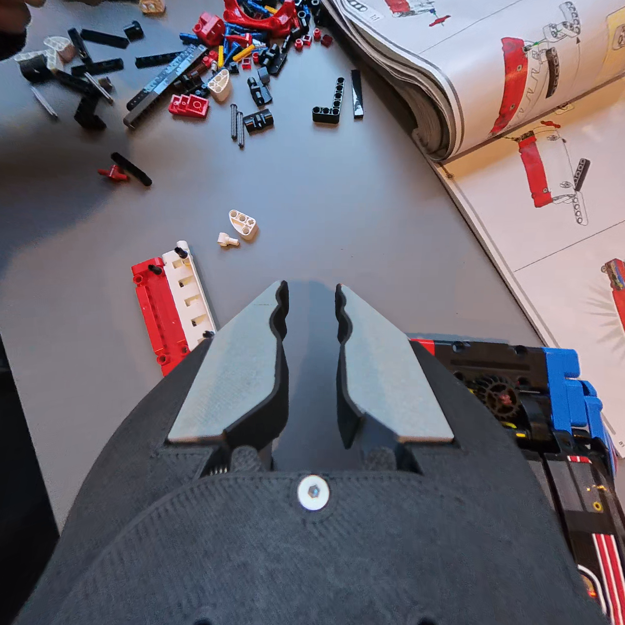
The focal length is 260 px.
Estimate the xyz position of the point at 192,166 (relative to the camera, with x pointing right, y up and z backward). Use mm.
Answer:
(-102, 125, -224)

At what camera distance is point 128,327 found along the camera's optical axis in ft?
0.654

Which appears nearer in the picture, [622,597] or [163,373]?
[622,597]

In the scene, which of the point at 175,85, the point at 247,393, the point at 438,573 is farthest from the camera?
the point at 175,85

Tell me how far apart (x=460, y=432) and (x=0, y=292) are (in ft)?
1.058

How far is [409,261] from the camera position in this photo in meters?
0.199

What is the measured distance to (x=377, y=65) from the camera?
21.8cm

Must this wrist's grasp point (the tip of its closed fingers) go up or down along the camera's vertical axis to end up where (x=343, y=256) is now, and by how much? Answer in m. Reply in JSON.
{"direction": "up", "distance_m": 0.029}

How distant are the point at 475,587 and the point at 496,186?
245mm

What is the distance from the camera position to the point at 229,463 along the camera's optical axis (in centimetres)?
6.5

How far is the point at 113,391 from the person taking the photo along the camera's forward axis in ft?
0.625

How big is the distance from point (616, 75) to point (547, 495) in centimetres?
29.8

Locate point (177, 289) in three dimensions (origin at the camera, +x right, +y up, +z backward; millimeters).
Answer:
(-101, 17, -196)

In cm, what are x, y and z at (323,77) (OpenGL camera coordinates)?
(1.0, 21.1, -23.5)

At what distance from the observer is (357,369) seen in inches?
3.24

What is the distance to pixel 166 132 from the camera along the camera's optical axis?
23.1cm

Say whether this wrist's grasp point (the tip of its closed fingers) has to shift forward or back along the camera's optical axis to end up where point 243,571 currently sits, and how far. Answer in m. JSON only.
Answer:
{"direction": "back", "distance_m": 0.112}

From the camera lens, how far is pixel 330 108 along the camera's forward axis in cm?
21.9

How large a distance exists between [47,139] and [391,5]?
0.318m

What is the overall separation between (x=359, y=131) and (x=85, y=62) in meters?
0.265

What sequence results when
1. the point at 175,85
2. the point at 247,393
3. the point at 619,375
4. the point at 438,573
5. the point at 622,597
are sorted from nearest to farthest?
1. the point at 438,573
2. the point at 247,393
3. the point at 622,597
4. the point at 619,375
5. the point at 175,85

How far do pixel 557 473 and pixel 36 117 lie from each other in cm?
45.4

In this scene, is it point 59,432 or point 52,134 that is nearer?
point 59,432

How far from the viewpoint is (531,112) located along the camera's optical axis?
7.36 inches

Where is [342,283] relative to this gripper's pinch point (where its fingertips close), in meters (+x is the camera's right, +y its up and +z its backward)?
(0.023, 0.008, -0.046)

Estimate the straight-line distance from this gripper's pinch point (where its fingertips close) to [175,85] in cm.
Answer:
23.5
